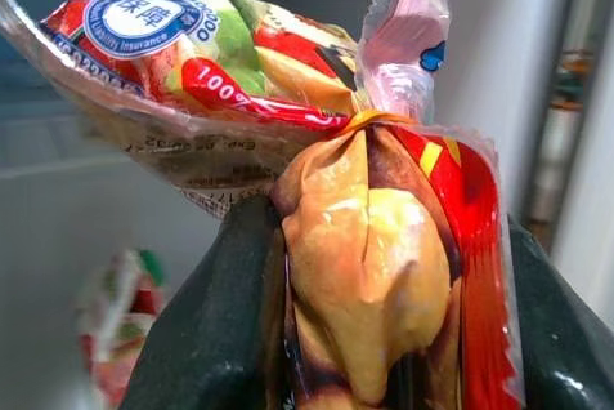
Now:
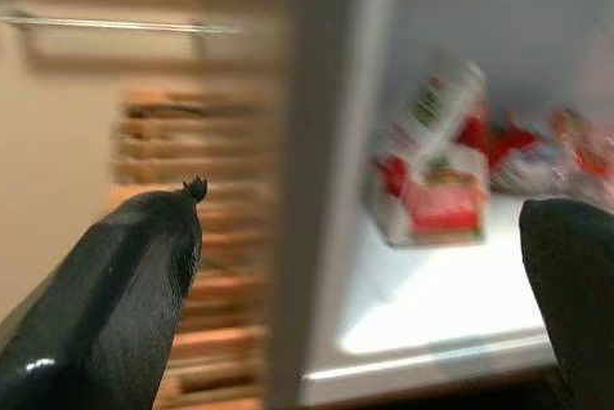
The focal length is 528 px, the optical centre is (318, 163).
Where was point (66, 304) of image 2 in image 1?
on the gripper
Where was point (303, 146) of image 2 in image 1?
out of view
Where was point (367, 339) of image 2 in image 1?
out of view
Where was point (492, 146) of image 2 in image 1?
hidden
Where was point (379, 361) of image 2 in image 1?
out of view
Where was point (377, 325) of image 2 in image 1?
out of view
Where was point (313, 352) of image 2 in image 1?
out of view
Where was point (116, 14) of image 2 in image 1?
out of view
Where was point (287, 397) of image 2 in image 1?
out of view
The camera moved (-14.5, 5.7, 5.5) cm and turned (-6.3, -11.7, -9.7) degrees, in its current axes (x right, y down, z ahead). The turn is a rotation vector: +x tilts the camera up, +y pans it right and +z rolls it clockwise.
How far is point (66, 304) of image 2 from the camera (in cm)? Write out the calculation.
Match in image 1: it moves with the camera, so can't triangulate
Depth by eye: about 6.1 cm
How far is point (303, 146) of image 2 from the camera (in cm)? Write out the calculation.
Match in image 1: out of view, so can't triangulate
Depth by eye: about 19.6 cm
